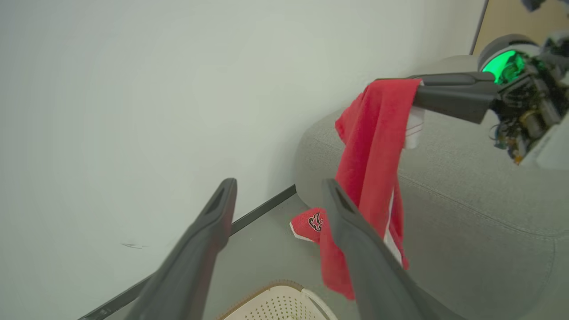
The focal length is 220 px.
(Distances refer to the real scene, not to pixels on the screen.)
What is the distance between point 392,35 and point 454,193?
2.367 ft

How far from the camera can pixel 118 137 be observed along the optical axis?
0.414 m

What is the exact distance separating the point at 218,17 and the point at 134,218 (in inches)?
18.99

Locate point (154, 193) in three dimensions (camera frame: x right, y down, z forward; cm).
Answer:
(-30.0, 9.3, 50.2)

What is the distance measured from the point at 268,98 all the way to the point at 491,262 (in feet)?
1.807

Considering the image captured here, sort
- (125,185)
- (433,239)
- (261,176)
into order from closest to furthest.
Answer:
(433,239)
(125,185)
(261,176)

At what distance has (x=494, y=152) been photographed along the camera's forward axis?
36.1 cm

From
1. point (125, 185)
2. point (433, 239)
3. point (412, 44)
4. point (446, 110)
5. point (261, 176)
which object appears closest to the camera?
point (446, 110)

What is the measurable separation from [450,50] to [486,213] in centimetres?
129.5

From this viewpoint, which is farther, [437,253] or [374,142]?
[437,253]

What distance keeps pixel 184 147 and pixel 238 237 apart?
0.349m

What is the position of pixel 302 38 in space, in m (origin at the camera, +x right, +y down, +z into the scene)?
(0.051, -0.310, 0.578)

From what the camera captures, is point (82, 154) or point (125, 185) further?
point (125, 185)

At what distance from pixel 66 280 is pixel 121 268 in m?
0.108

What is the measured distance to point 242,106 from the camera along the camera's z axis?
1.812ft

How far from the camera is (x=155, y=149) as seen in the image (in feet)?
1.532

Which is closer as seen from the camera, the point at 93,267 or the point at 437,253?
the point at 437,253

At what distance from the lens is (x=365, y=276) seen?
6.5 cm

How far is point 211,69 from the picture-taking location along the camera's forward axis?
0.472 metres

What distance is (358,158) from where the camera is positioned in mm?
194

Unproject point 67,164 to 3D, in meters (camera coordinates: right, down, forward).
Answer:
(-0.394, 0.020, 0.380)

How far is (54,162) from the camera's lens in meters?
0.366

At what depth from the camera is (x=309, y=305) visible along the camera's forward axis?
0.396m
